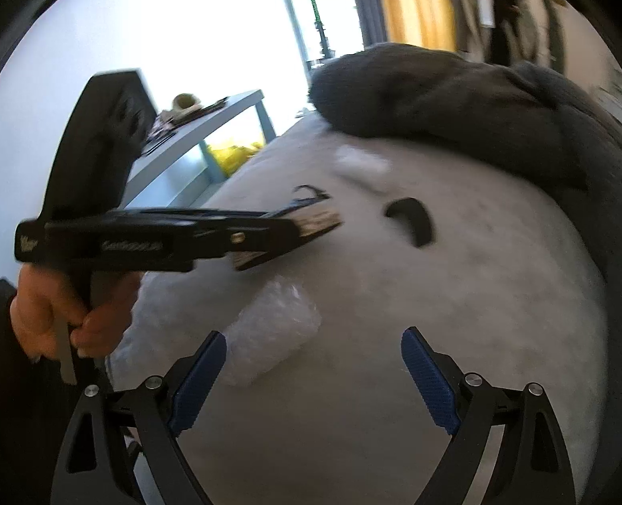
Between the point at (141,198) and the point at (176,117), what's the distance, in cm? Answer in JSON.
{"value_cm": 49.1}
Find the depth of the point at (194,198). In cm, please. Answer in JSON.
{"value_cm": 121.1}
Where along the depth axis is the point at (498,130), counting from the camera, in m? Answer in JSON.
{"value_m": 0.193}
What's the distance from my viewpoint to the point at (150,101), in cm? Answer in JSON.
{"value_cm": 10.9}
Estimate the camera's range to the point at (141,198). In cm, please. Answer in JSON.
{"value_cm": 95.2}
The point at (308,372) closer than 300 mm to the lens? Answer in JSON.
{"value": true}
